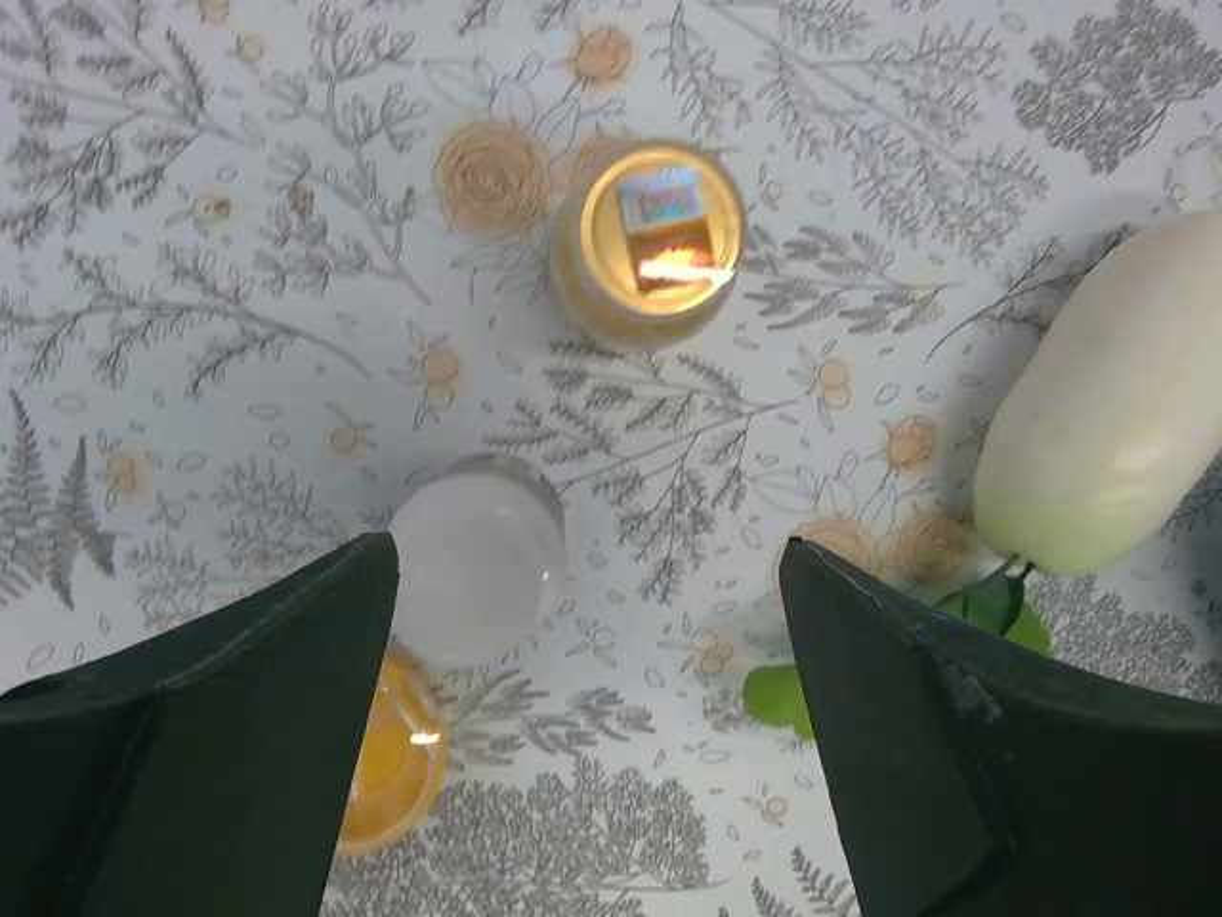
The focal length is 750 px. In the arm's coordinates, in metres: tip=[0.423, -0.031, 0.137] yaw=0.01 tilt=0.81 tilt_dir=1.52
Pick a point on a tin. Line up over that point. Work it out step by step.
Tin: pixel (646, 239)
Spot straight below the gripper: (571, 493)
Gap right in the picture ~ 0.013 m
Gap up in the picture ~ 0.067 m
Picture right, in the arm's axes = (cos(yaw), sin(yaw)) = (cos(0.01), sin(0.01)) = (1.000, 0.010)
Picture up, in the arm's axes = (-sin(yaw), cos(yaw)) = (-0.010, 1.000)
Move = gap right * picture right + gap up * picture up = 0.013 * (1.000, 0.010) + 0.067 * (-0.010, 1.000) = (0.012, 0.067) m
Target = tip + move = (0.423, -0.031) + (0.012, 0.067) = (0.435, 0.036) m
Length of the move = sqrt(0.012**2 + 0.067**2) = 0.068 m
Lined up before moving (within 0.02 m)? 0.068 >= 0.02, so no
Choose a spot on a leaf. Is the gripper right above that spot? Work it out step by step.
Leaf: pixel (774, 698)
Spot straight below the gripper: (571, 493)
Gap right in the picture ~ 0.064 m
Gap up in the picture ~ -0.062 m
Picture right, in the arm's axes = (cos(yaw), sin(yaw)) = (cos(0.01), sin(0.01)) = (1.000, 0.010)
Picture up, in the arm's axes = (-sin(yaw), cos(yaw)) = (-0.010, 1.000)
Move = gap right * picture right + gap up * picture up = 0.064 * (1.000, 0.010) + (-0.062) * (-0.010, 1.000) = (0.065, -0.061) m
Target = tip + move = (0.423, -0.031) + (0.065, -0.061) = (0.488, -0.092) m
Length of the move = sqrt(0.065**2 + (-0.061)**2) = 0.089 m
Lined up (within 0.02 m)? 0.089 >= 0.02, so no
